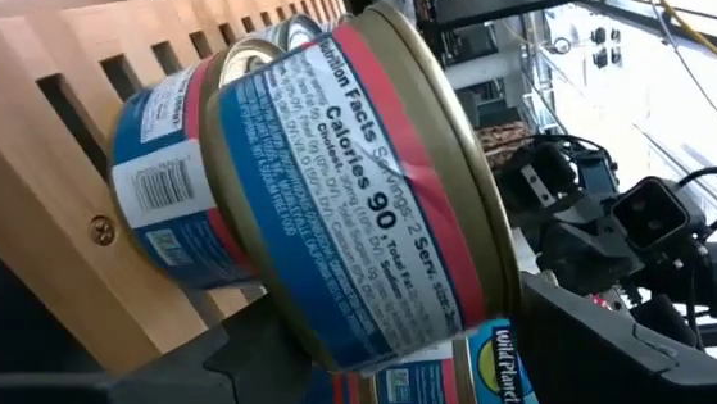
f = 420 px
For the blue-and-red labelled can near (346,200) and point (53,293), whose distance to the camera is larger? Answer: Point (53,293) is the farther one.
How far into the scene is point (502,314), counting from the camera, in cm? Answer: It's roughly 8.9 centimeters from the lens.
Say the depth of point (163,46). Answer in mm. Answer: The depth is 168 millimeters.
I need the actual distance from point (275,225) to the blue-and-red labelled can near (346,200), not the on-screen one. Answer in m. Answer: They're about 0.015 meters apart.
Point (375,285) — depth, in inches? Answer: Maybe 3.2 inches.
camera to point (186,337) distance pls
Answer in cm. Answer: Around 14.2 centimeters.
